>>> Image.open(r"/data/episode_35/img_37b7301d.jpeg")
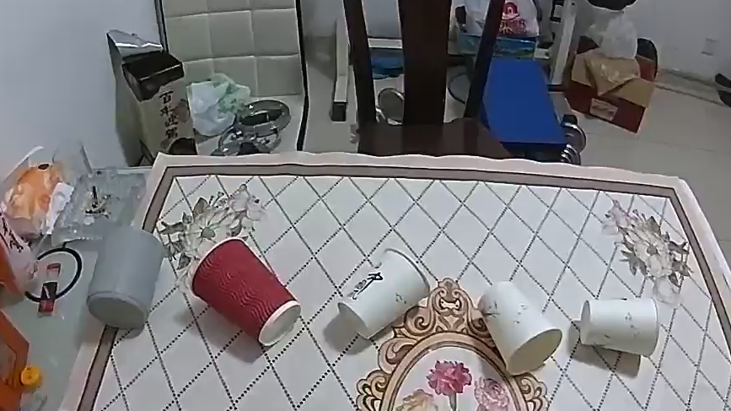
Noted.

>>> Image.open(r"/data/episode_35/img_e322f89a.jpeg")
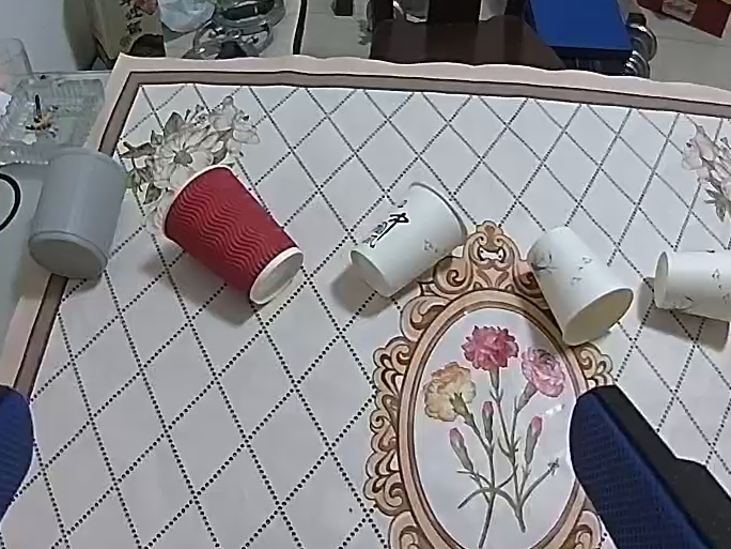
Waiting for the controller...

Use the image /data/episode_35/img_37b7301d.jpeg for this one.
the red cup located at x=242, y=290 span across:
3 inches
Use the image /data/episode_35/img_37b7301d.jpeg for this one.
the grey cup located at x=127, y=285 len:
5 inches
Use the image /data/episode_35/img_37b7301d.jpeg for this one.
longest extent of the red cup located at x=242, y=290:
5 inches
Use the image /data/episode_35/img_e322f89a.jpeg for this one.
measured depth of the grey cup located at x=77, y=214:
22 inches
